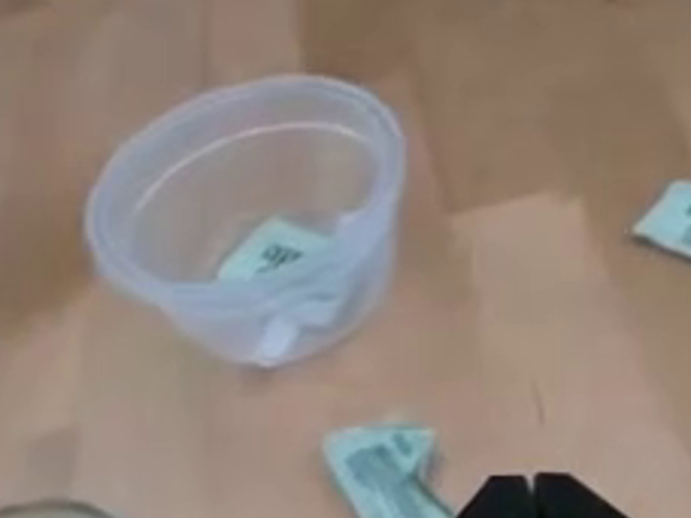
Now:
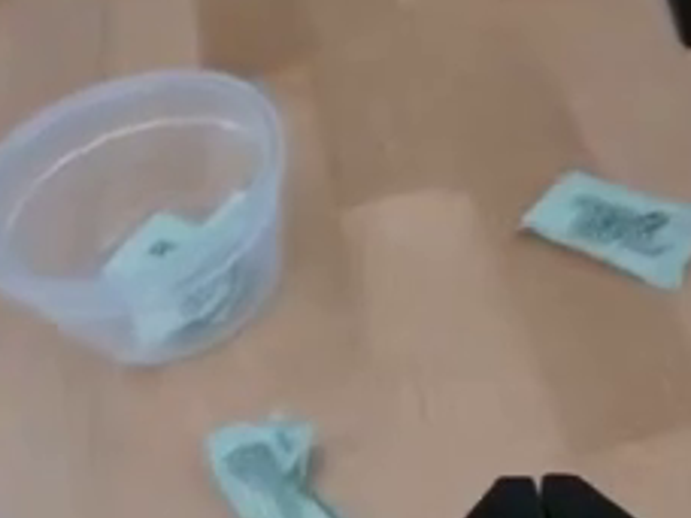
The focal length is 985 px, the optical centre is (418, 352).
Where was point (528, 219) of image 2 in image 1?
[641, 227]
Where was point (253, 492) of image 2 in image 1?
[373, 494]
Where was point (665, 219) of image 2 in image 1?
out of view
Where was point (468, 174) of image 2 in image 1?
[577, 181]
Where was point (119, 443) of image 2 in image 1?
[237, 444]
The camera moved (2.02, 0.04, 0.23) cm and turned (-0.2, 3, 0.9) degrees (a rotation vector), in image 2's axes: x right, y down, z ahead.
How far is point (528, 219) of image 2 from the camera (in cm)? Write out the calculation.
Match in image 1: (641, 227)
Lens distortion: small
Without the rotation = (641, 227) rotated by (0.2, -3, -0.9) degrees = (585, 222)
Disparity in x = 585 - 528 = 57 px
Pixels from centre = 585 - 418 = 167 px
Depth = (focal length * move right - pixels from centre * move ahead) / disparity = (985 * 2.02 - 167 * 0.23) / 57 = (1989.7 - 38.41) / 57 = 1951.29 / 57 = 34.2 cm
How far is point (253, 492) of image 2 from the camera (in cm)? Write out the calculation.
Match in image 1: (373, 494)
Lens distortion: small
Without the rotation = (373, 494) rotated by (0.2, -3, -0.9) degrees = (323, 492)
Disparity in x = 323 - 253 = 70 px
Pixels from centre = 323 - 418 = -95 px
Depth = (focal length * move right - pixels from centre * move ahead) / disparity = (985 * 2.02 - (-95) * 0.23) / 70 = (1989.7 - (-21.85)) / 70 = 2011.55 / 70 = 28.7 cm
